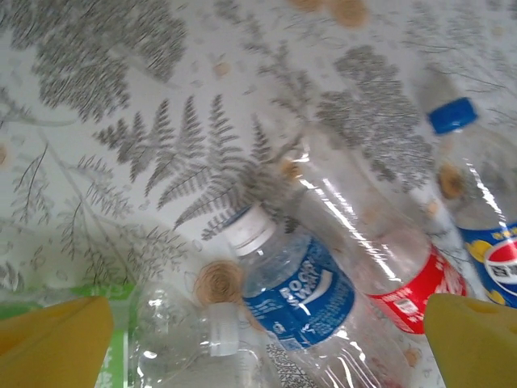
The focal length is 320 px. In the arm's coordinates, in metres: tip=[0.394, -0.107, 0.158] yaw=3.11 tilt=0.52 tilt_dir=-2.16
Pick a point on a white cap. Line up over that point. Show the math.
White cap: pixel (251, 231)
Where the gripper would land: (210, 239)
Error right in the image: about 0.020 m
Error up in the image: about 0.011 m
Image right, in the arm's axes = (cos(yaw), sin(yaw)) = (cos(3.11), sin(3.11)) = (-1.000, 0.032)
Image up, in the arm's axes = (-sin(yaw), cos(yaw)) = (-0.032, -1.000)
Move = error right * image right + error up * image up = 0.020 * (-1.000, 0.032) + 0.011 * (-0.032, -1.000) = (-0.020, -0.010) m
New position = tip + move = (0.394, -0.107) + (-0.020, -0.010) = (0.374, -0.117) m
Length of the move = sqrt((-0.020)^2 + (-0.010)^2) = 0.022 m
Lined up already (within 0.02 m)? 0.022 >= 0.02, so no
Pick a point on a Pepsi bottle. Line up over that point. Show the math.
Pepsi bottle: pixel (485, 243)
Where the gripper would land: (210, 239)
Error right in the image: about 0.205 m
Error up in the image: about -0.010 m
Image right, in the arm's axes = (cos(yaw), sin(yaw)) = (cos(3.11), sin(3.11)) = (-1.000, 0.032)
Image up, in the arm's axes = (-sin(yaw), cos(yaw)) = (-0.032, -1.000)
Move = error right * image right + error up * image up = 0.205 * (-1.000, 0.032) + (-0.010) * (-0.032, -1.000) = (-0.205, 0.017) m
New position = tip + move = (0.394, -0.107) + (-0.205, 0.017) = (0.189, -0.090) m
Length of the move = sqrt((-0.205)^2 + 0.017^2) = 0.206 m
Lined up already (within 0.02 m)? 0.206 >= 0.02, so no
